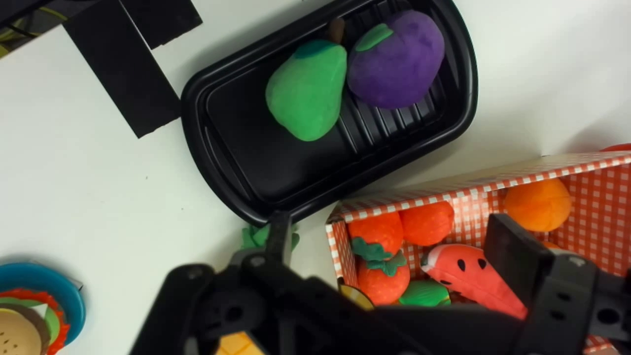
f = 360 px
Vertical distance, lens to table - 34.4 cm.
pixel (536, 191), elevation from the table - 4.4 cm.
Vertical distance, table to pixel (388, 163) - 3.1 cm.
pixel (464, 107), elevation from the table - 2.8 cm.
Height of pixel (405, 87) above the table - 6.5 cm.
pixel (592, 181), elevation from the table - 5.3 cm.
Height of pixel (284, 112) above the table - 5.9 cm.
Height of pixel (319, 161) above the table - 0.0 cm.
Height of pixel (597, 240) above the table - 6.4 cm.
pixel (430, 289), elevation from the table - 3.8 cm.
